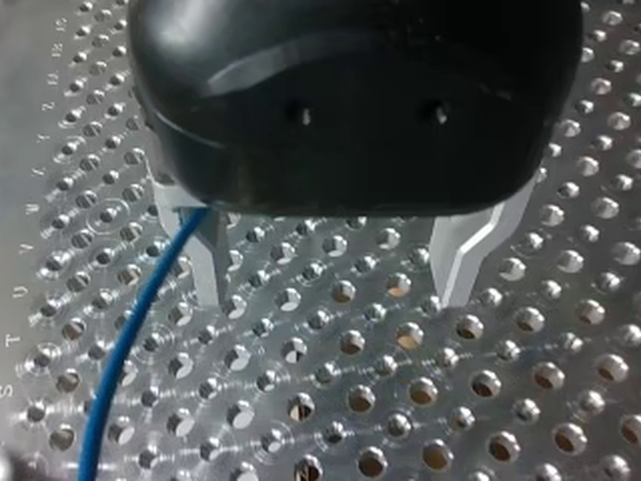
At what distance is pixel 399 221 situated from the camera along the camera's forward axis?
23.7 cm

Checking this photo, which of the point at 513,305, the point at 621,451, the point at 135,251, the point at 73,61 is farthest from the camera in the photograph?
the point at 73,61

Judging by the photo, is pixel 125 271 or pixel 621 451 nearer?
pixel 621 451

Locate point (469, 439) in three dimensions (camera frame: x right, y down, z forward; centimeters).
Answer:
(4.6, 6.1, 19.0)

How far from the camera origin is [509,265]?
0.223 meters

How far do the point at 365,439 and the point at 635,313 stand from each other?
0.100 metres

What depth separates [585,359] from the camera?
0.202 meters

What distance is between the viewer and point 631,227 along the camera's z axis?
228 millimetres

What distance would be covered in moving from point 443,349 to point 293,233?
0.072m

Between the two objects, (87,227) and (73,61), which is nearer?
(87,227)

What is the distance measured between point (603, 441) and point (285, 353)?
10.2cm

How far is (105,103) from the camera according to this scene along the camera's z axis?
28.4cm

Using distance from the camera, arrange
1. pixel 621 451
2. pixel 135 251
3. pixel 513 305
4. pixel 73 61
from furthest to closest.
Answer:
pixel 73 61 > pixel 135 251 > pixel 513 305 > pixel 621 451

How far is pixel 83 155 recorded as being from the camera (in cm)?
26.7

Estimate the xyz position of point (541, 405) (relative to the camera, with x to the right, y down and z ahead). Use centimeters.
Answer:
(6.9, 5.2, 19.5)

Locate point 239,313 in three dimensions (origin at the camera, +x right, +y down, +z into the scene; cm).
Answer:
(-3.0, 2.7, 22.2)

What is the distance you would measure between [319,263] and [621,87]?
149 mm

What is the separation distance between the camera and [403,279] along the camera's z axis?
224 millimetres

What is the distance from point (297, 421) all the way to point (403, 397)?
0.035 meters

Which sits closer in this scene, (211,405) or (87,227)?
(211,405)

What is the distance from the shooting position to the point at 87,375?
210mm

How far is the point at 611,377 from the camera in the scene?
0.198 meters
